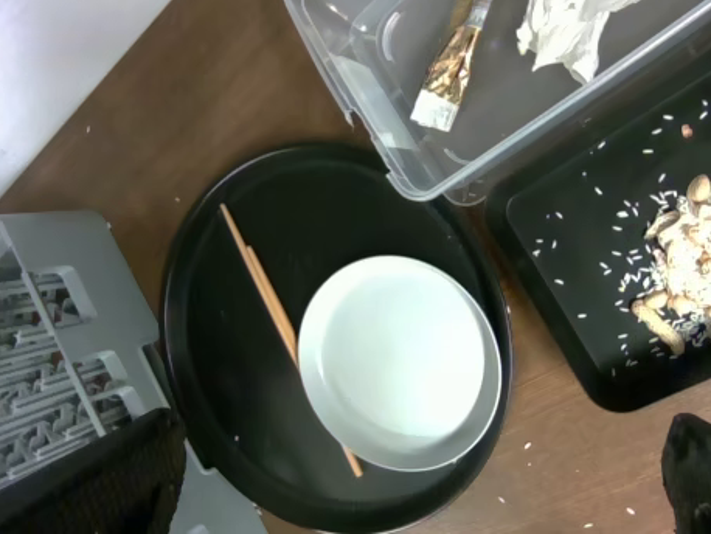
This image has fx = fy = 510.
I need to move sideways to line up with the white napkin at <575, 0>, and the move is 106 mm to the right.
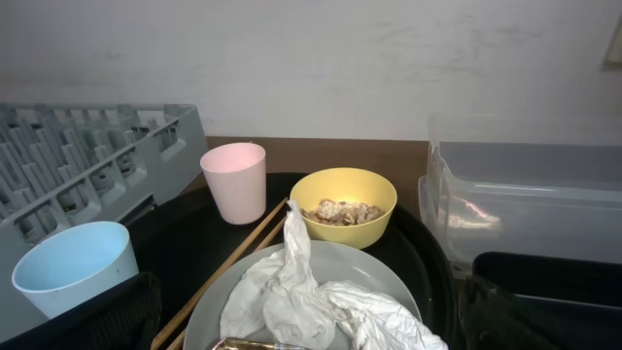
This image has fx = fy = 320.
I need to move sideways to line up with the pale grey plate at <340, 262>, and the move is 32 mm to the right.
